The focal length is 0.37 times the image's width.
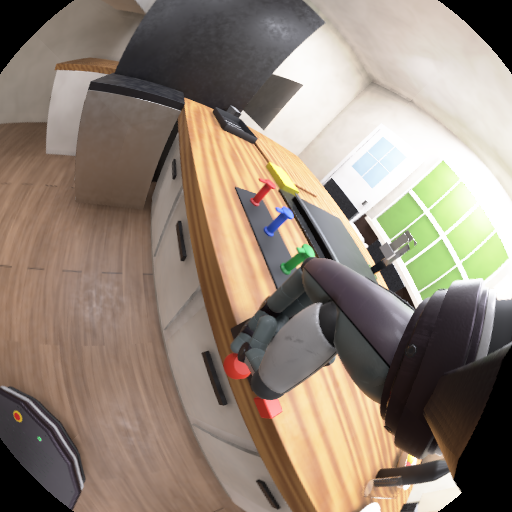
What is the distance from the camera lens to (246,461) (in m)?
0.324

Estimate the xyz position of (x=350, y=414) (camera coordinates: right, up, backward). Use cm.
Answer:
(21.8, -36.5, -28.8)

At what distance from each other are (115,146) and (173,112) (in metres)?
0.418

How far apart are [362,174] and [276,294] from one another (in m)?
2.747

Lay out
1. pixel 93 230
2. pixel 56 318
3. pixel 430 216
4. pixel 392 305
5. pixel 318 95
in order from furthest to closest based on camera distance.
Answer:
pixel 318 95, pixel 430 216, pixel 93 230, pixel 56 318, pixel 392 305

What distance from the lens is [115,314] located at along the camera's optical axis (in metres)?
0.825

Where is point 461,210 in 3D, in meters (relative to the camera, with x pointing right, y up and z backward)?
(2.321, 0.514, -1.175)

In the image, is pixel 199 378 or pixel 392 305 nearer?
pixel 392 305

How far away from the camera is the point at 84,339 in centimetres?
62.9

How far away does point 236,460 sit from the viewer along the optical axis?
360mm

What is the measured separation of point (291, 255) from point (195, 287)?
0.292 meters

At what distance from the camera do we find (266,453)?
0.207 meters

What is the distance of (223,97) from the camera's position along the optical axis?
1.111 meters

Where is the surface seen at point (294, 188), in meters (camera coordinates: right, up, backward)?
(0.169, 0.295, -0.782)

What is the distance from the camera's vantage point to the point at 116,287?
908 millimetres

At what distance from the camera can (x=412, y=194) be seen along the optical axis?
5.430 feet

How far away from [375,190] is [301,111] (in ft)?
5.506

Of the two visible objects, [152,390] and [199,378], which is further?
[152,390]

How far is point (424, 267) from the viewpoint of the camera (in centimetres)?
156.2

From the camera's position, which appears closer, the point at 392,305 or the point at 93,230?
the point at 392,305

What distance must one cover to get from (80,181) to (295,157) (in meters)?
1.798

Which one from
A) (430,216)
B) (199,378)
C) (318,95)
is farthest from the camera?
(318,95)

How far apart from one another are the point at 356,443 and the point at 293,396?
26.5 centimetres
